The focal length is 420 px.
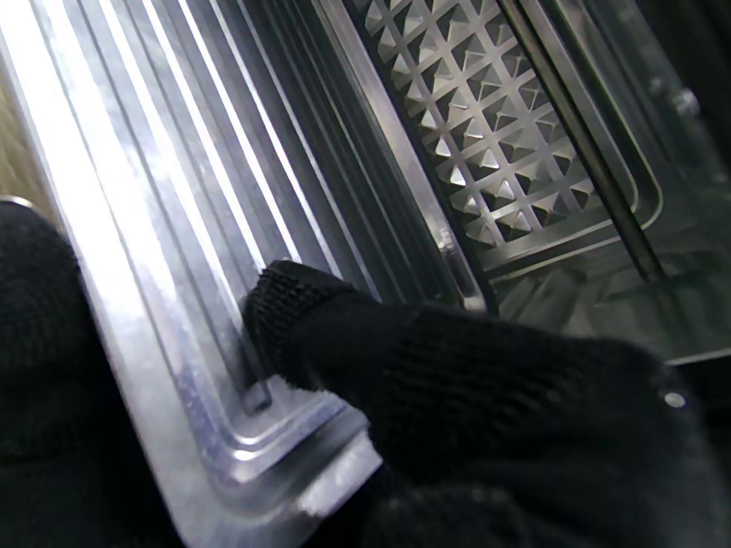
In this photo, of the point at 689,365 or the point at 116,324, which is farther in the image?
the point at 689,365

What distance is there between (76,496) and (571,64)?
262mm

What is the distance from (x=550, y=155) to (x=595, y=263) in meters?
0.06

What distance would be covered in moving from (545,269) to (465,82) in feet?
0.39

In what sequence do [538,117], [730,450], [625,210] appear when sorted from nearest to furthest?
[730,450] → [625,210] → [538,117]

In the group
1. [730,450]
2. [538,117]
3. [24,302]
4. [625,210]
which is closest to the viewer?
[24,302]

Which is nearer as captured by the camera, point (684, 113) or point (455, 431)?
point (455, 431)

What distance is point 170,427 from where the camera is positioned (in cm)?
7.6

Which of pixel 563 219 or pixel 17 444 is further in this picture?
pixel 563 219

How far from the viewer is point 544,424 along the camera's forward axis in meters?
0.06

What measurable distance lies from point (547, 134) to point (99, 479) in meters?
0.25

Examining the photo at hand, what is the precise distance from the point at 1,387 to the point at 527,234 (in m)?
0.25

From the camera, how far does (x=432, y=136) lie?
27.4 centimetres

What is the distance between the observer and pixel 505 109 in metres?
0.25

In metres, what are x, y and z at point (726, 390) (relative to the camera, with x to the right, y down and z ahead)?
(0.067, 0.022, 0.088)

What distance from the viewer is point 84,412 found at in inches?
2.70

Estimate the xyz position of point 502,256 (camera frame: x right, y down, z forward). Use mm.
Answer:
(81, -10, 268)

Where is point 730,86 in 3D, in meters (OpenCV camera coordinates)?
(0.061, -0.032, 0.079)

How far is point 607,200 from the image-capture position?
0.548 ft

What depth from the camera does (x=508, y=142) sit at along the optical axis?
25.2cm

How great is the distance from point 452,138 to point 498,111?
0.096 ft

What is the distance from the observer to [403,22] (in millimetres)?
269

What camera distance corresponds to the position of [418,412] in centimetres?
6.6
